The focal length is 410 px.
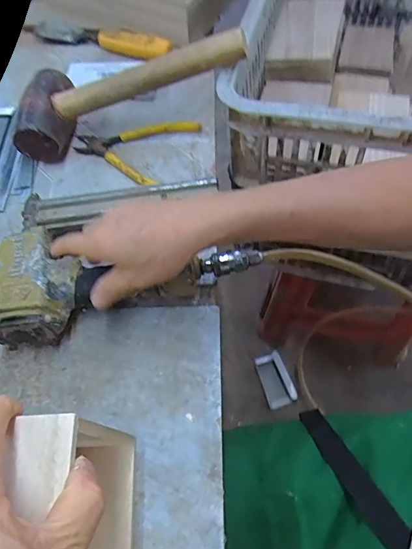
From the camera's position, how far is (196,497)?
0.340 metres

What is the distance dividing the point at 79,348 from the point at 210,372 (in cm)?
13.3

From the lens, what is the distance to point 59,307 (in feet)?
1.245

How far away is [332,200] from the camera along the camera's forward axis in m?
0.299

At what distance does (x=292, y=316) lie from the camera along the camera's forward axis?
956mm

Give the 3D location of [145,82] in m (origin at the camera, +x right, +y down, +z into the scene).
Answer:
(-0.067, -0.214, 0.454)

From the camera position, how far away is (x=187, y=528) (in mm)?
330

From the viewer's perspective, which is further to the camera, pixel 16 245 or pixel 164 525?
pixel 16 245

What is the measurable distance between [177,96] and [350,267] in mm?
318

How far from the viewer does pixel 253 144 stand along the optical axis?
456mm

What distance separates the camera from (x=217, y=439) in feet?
1.182

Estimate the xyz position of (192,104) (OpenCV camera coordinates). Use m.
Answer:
(-0.018, -0.227, 0.541)

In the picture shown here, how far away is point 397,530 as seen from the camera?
0.334 m

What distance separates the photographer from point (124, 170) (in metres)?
0.492

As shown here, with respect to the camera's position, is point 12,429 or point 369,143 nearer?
point 12,429

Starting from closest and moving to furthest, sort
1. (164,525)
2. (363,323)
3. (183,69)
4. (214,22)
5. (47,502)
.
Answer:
(47,502) → (164,525) → (183,69) → (214,22) → (363,323)

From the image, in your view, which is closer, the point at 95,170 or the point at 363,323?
the point at 95,170

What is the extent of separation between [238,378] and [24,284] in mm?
740

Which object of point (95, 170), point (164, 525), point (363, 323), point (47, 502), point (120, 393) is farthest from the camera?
point (363, 323)

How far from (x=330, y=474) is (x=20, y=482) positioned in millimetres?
296

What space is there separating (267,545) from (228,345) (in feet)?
2.226

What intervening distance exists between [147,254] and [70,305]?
0.128 meters

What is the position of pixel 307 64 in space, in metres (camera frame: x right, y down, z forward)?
(0.137, -0.282, 0.546)
